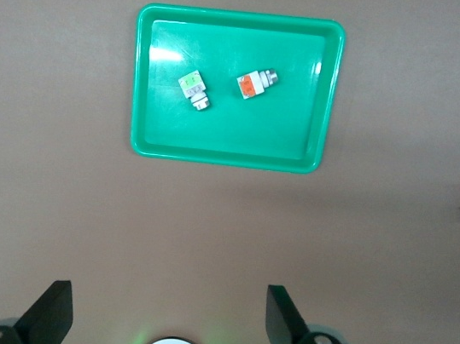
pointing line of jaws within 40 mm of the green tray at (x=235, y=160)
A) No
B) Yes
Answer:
A) No
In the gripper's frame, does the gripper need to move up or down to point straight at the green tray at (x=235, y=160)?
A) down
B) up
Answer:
B) up
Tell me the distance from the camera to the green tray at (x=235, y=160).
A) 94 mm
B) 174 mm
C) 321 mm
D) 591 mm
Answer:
D) 591 mm
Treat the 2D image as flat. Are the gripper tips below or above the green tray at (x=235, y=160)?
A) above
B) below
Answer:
B) below
